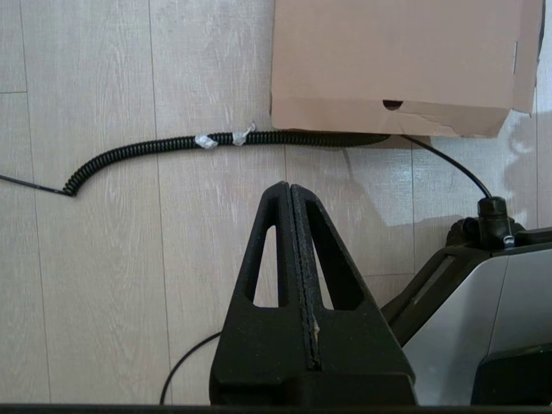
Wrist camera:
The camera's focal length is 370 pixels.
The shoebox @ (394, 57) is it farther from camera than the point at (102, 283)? No.
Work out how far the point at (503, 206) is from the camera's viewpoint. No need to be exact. 41 centimetres.
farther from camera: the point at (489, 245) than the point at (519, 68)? No.
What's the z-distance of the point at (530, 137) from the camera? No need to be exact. 62 centimetres.
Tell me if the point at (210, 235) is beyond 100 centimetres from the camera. No.
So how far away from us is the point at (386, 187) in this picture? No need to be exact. 62 centimetres.
